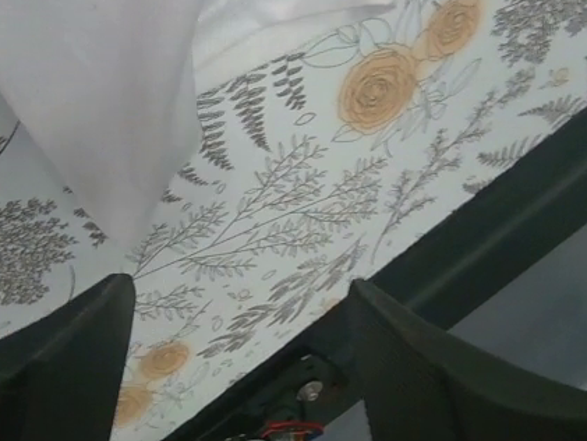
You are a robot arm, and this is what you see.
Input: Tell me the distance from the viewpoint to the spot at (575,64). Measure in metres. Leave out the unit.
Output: 0.296
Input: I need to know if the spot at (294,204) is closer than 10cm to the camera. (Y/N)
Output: N
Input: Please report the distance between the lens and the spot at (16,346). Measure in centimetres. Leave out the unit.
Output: 8.8
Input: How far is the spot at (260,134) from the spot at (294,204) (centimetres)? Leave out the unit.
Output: 4.7
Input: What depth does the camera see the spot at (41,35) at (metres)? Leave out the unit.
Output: 0.154
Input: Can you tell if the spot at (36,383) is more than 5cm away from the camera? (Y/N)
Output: Y
